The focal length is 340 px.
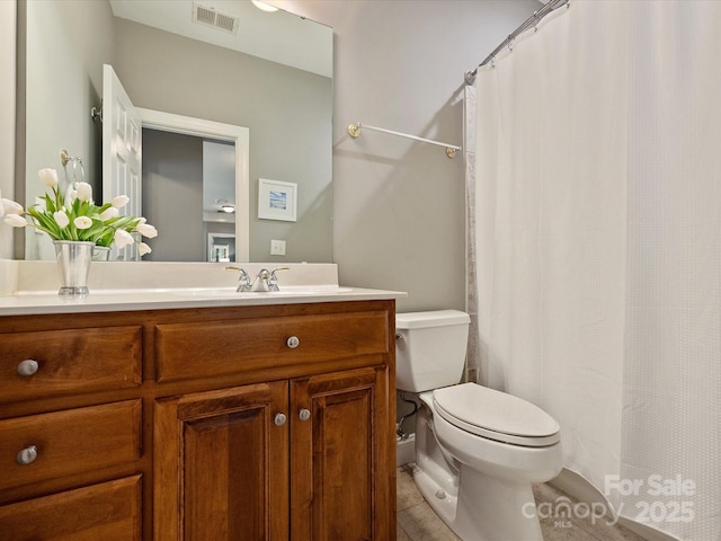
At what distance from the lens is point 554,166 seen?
1.38 metres

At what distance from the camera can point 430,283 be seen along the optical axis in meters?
1.80

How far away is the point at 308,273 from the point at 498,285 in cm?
91

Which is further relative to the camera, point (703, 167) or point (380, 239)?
point (380, 239)

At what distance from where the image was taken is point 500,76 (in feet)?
5.40

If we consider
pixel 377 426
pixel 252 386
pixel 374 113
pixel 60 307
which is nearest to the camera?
pixel 60 307

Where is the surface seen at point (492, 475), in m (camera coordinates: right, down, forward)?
(0.43, 0.66, 1.11)

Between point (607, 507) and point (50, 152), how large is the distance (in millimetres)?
2340

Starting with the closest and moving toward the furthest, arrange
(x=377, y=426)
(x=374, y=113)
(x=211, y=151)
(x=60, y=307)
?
(x=60, y=307) < (x=377, y=426) < (x=211, y=151) < (x=374, y=113)

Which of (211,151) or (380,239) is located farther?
(380,239)

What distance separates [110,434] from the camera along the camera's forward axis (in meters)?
0.72

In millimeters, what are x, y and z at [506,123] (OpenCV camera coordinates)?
(686, -691, 1600)

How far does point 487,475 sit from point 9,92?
1913 millimetres

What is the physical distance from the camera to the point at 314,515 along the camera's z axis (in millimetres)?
937

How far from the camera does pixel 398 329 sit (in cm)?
145

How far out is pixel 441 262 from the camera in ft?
6.03

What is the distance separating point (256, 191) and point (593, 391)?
4.95 ft

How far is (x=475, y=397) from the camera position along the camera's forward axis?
135cm

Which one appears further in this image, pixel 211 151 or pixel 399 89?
pixel 399 89

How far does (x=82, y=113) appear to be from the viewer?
1.14 meters

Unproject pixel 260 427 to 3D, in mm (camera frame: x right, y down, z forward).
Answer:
(-256, 403, 874)

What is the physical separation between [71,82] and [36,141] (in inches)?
9.5

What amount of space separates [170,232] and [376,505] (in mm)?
1171
